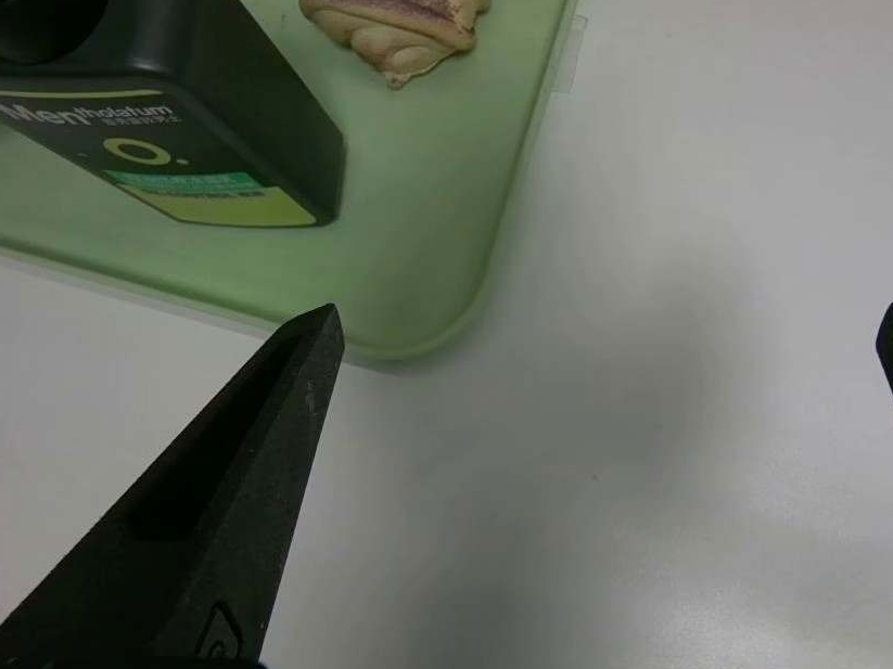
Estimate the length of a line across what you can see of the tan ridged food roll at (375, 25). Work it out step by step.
True size ≈ 5.1 cm
Endpoints: (318, 25), (473, 25)
Apparent size = 473 − 318 = 155 px
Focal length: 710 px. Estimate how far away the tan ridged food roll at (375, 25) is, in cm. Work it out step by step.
Distance from the camera = focal length × true size / apparent size = 710 × 5.1 / 155 = 23.4 cm
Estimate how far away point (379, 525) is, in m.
0.231
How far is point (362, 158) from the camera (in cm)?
24.9
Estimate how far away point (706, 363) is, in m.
0.231
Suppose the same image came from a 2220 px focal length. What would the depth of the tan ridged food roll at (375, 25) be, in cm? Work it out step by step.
Distance from the camera = focal length × true size / apparent size = 2220 × 5.1 / 155 = 73.0 cm
